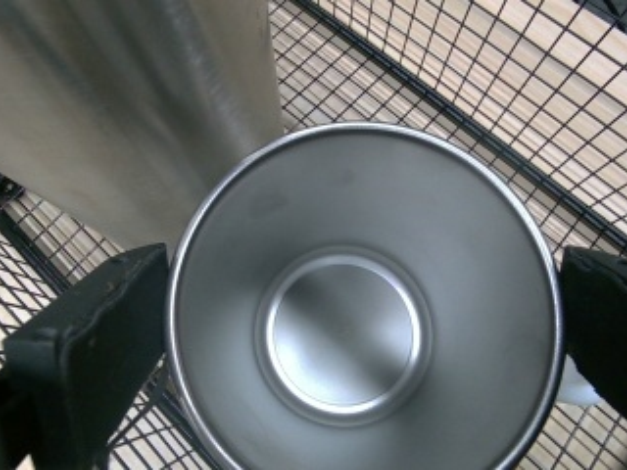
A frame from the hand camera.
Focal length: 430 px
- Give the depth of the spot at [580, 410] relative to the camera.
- 0.187 m or so.
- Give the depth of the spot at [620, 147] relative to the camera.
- 0.228 m or so.
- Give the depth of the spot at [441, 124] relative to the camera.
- 0.232 m or so.
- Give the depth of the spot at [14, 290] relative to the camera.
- 0.205 m or so.
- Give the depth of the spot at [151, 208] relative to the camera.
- 0.122 m or so.
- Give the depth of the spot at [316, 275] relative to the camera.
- 0.119 m or so.
